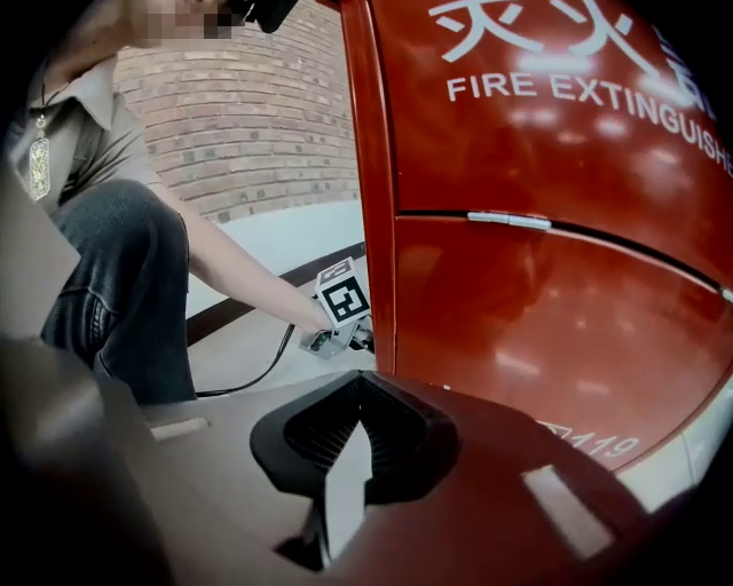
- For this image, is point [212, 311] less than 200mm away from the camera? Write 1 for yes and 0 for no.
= 0
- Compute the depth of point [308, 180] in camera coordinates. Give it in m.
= 0.716
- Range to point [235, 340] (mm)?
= 464
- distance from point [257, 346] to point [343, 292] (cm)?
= 38.1
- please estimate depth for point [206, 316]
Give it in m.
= 0.473
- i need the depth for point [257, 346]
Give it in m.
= 0.441
